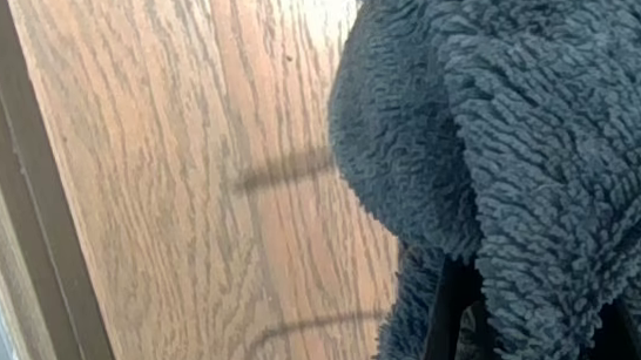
### Guess how far the spot at pixel (x=95, y=123) is from the lens. Round it.
roughly 20in

### Depth to the spot at pixel (x=268, y=141), please. Round it.
roughly 19in

### Along the viewing direction, how far away is the spot at pixel (x=39, y=194)? Round it.
roughly 20in

### Range to the spot at pixel (x=2, y=206)? Round it.
roughly 18in

### How far back from the lens is the spot at pixel (x=112, y=243)? Round it.
roughly 21in

### In this picture, how far from the camera is the spot at pixel (x=105, y=21)? Round it.
roughly 19in

### Measure how far the spot at pixel (x=268, y=141) and the spot at pixel (x=2, y=206) are from each other. Round it.
roughly 6in

